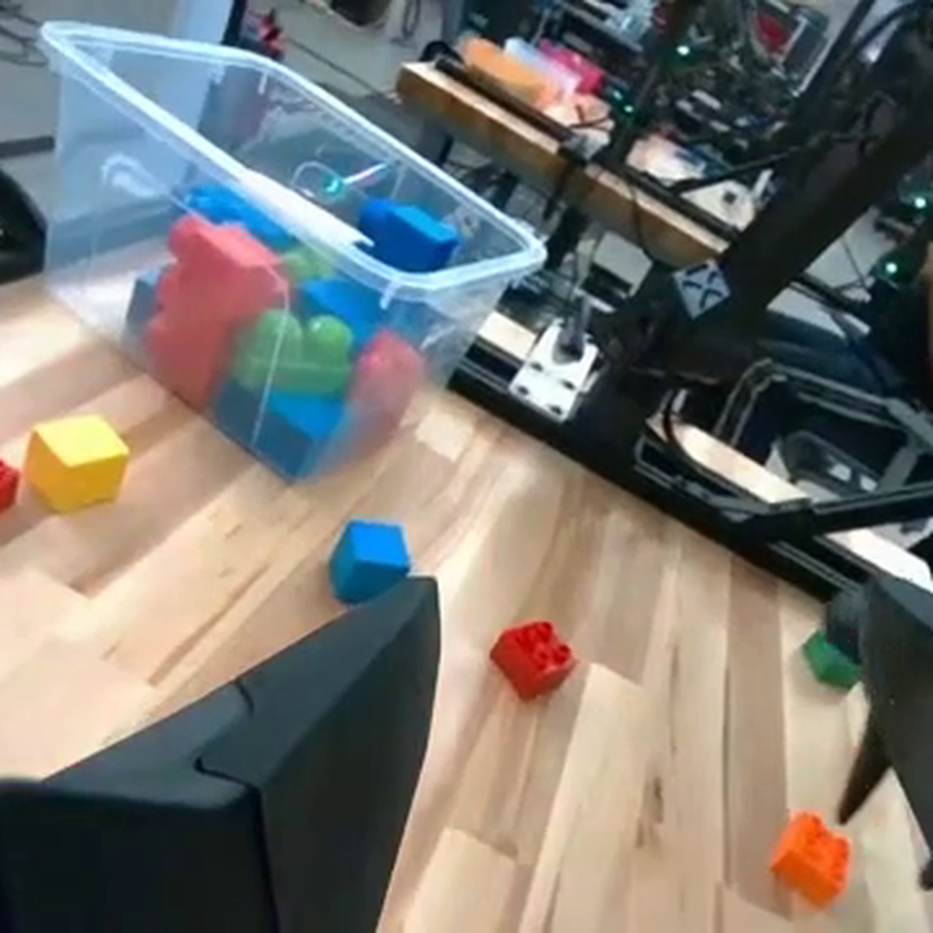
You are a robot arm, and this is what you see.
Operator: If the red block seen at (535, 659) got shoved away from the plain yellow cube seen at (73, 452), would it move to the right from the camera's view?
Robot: Yes
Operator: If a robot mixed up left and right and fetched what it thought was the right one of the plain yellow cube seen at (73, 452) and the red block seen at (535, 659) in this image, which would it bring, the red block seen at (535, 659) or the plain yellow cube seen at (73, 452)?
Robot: The plain yellow cube
